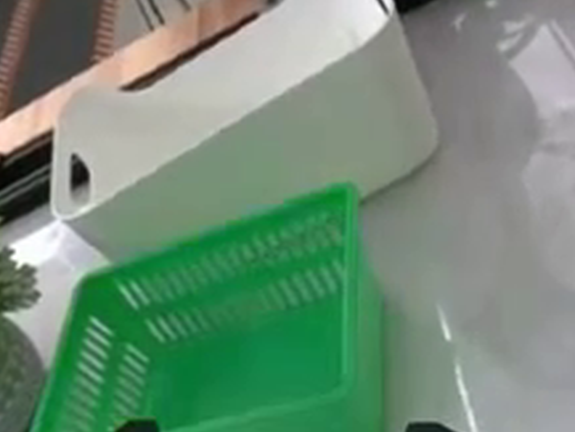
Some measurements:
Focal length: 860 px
- The green basket at column 239, row 353 is how far from the spot at pixel column 38, row 176?
- 0.276 m.
- The spot at pixel column 86, row 292 is how far from the spot at pixel column 366, row 86?
- 0.166 m.
- The spot at pixel column 343, row 136 is how far from the spot at pixel column 319, row 239?
- 0.059 m.
- The spot at pixel column 298, row 19 is how far from the spot at pixel column 139, row 303?
- 0.202 m.
- how far away is the green basket at column 239, row 353 from the camera in this shot
- 0.413 m.
- Where along the depth axis is the spot at pixel column 38, row 176, counting from the camera?
- 0.618 m.
